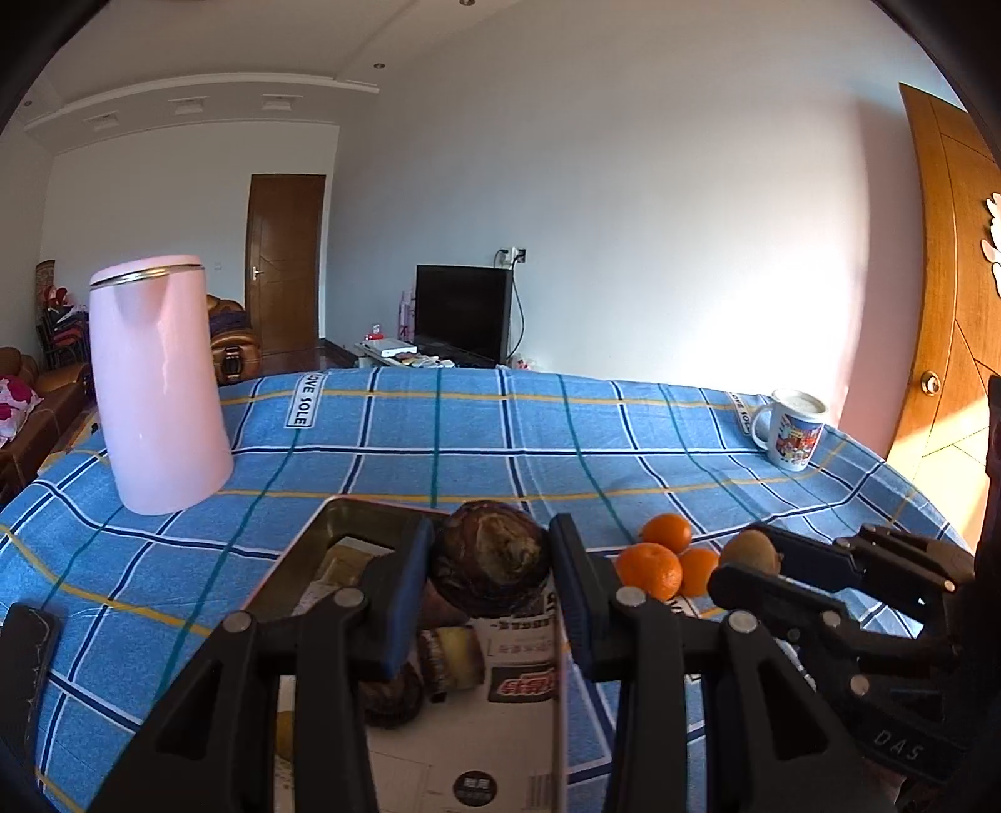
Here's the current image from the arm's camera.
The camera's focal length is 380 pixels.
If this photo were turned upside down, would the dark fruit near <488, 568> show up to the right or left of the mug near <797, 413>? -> Right
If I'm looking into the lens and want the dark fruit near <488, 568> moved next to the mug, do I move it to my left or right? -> Left
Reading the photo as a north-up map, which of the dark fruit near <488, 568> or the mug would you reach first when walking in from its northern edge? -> The mug
